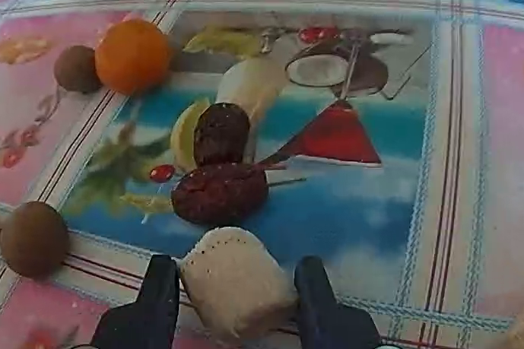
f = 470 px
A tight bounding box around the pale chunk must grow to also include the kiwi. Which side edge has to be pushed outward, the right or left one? left
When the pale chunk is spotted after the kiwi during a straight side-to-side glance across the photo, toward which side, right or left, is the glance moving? right
